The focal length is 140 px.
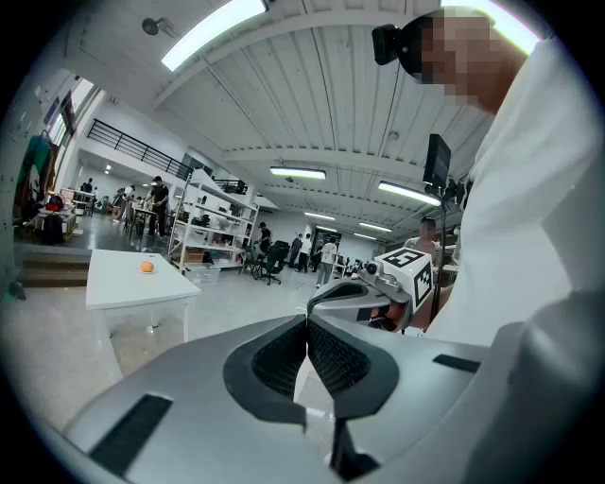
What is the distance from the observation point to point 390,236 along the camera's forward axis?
5.065 m

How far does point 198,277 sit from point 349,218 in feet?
16.494

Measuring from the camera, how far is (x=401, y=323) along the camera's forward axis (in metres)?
0.157

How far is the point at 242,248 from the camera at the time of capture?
422.0 cm

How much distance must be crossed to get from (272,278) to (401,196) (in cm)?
414.6

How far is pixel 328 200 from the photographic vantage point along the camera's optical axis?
480.4cm

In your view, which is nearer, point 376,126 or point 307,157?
point 376,126

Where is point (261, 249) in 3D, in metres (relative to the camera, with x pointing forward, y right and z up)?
(4.305, -1.336, -0.187)

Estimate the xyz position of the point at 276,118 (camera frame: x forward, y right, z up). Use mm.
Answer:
(1791, -438, 1951)

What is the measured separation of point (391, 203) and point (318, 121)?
10.008 ft

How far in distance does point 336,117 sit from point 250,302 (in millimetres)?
3326

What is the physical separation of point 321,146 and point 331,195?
2087mm

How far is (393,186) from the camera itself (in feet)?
7.155

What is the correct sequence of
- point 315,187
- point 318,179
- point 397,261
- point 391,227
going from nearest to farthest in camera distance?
point 397,261
point 318,179
point 315,187
point 391,227

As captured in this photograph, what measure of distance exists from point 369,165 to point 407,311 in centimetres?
264.6

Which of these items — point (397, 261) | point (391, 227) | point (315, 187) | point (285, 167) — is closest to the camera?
point (397, 261)

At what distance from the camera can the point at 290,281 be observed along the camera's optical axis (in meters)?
4.389

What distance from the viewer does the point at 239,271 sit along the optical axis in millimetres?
3861

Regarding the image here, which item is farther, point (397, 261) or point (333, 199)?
point (333, 199)

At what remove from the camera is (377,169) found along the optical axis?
2.131 m

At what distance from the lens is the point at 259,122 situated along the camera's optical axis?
191.2 centimetres

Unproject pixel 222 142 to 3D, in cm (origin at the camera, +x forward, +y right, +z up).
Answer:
(258.7, -186.6, 230.4)

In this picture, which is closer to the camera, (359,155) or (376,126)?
(376,126)
